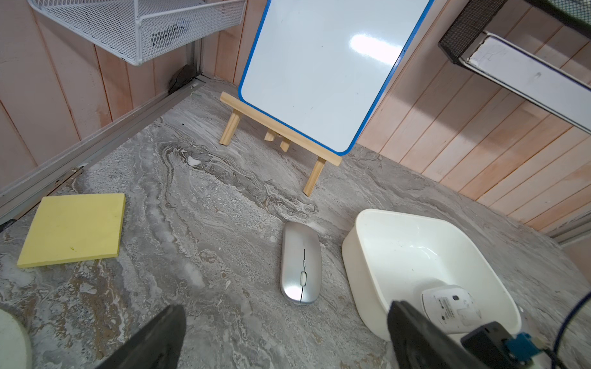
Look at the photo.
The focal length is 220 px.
From the camera's point of view, which is nearer: the point at column 140, row 140 or the point at column 218, row 67?
Answer:
The point at column 140, row 140 is closer to the camera.
The point at column 222, row 255 further away than the point at column 54, row 350?
Answer:
Yes.
is the point at column 387, row 103 closer than 1000 millimeters to the camera
Answer:
Yes.
